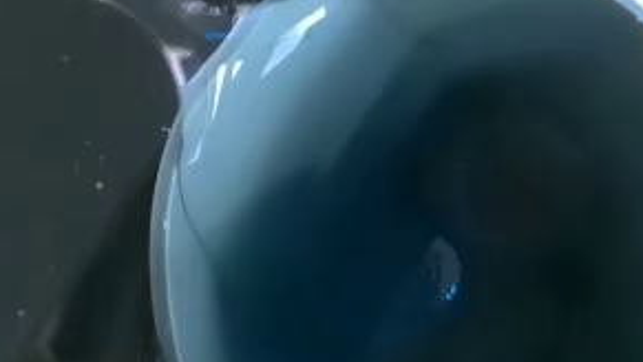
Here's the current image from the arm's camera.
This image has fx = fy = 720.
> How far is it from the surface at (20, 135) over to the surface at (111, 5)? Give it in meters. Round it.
Roughly 0.07 meters.
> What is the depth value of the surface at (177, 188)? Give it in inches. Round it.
About 3 inches.
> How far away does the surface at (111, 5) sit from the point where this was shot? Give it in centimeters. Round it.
Approximately 32 centimeters.
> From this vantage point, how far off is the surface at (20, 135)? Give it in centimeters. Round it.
The surface at (20, 135) sits about 32 centimeters away.
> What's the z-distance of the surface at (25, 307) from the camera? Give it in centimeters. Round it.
It's about 38 centimeters away.
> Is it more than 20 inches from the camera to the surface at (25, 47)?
nope
